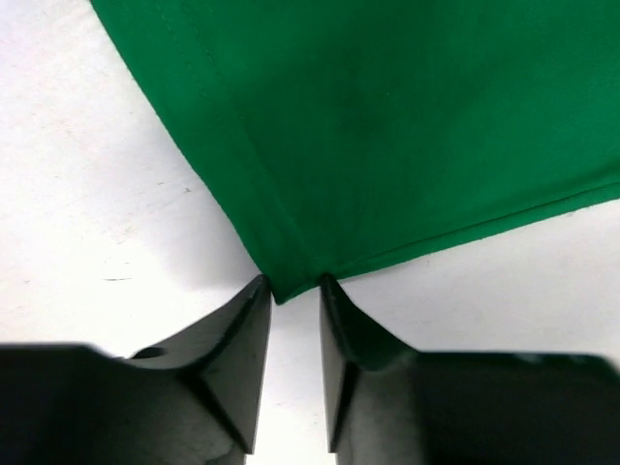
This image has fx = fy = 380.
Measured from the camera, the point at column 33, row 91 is 100 mm away.
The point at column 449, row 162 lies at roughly 116 mm from the camera.
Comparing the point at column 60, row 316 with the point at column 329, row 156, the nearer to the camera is the point at column 329, row 156.
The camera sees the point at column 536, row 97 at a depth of 105 mm.
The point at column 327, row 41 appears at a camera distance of 96 mm.
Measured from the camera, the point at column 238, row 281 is 144 mm away.
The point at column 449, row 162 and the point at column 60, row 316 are 158 mm apart.
